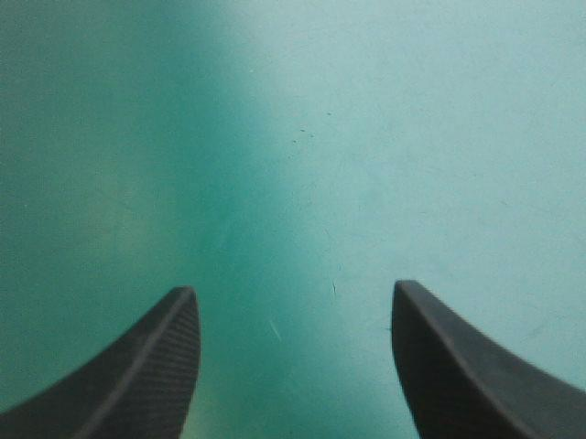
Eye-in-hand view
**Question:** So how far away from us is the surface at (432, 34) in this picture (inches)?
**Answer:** ~17.1 inches

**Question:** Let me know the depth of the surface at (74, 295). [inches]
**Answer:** ~14.7 inches

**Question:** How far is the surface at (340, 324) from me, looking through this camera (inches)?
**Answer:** ~13.3 inches

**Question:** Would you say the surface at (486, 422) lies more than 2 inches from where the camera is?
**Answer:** yes

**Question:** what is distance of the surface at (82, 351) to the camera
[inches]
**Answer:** ~13.9 inches

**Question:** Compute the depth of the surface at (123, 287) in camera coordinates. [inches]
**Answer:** ~14.6 inches

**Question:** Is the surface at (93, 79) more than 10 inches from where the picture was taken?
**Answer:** yes

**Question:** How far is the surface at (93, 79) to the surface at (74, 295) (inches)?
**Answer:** ~8.8 inches

